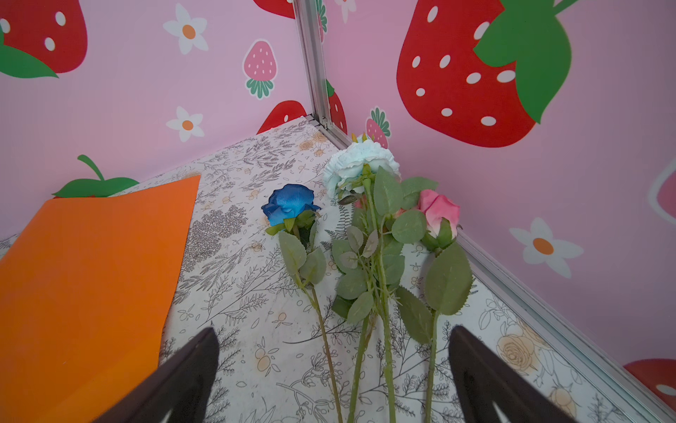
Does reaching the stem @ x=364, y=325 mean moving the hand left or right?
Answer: right
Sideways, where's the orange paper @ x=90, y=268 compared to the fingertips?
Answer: left: 0.333 m
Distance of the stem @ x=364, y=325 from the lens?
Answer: 0.228 m
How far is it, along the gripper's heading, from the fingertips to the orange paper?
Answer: 0.197 m
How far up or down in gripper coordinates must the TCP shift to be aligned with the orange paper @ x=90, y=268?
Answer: down: 0.131 m
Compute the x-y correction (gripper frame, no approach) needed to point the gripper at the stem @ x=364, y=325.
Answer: right: 0.032 m, down: 0.111 m
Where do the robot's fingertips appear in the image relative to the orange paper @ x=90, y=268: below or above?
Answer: below
